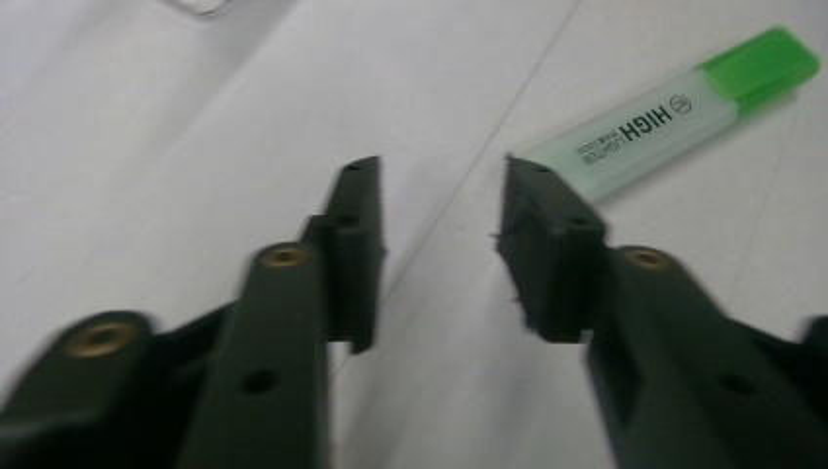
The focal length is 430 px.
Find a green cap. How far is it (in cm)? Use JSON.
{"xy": [768, 63], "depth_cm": 14.7}
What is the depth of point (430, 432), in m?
0.122
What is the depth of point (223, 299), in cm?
13.4
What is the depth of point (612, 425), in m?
0.072
